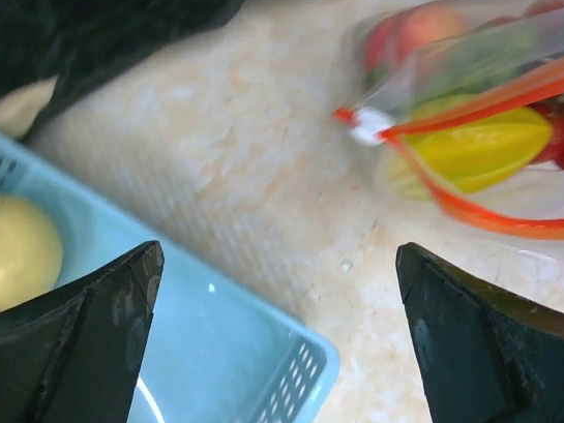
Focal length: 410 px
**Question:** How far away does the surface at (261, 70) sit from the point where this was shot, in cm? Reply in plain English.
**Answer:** Depth: 34.9 centimeters.

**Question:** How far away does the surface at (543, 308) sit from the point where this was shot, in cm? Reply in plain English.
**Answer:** Depth: 8.9 centimeters.

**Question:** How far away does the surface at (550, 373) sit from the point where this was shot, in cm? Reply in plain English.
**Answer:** Depth: 6.6 centimeters.

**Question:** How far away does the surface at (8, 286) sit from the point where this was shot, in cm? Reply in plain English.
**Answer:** Depth: 27.2 centimeters.

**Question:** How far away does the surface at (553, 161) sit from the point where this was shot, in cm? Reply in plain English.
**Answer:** Depth: 24.0 centimeters.

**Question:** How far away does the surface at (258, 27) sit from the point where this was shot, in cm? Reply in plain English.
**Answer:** Depth: 35.1 centimeters.

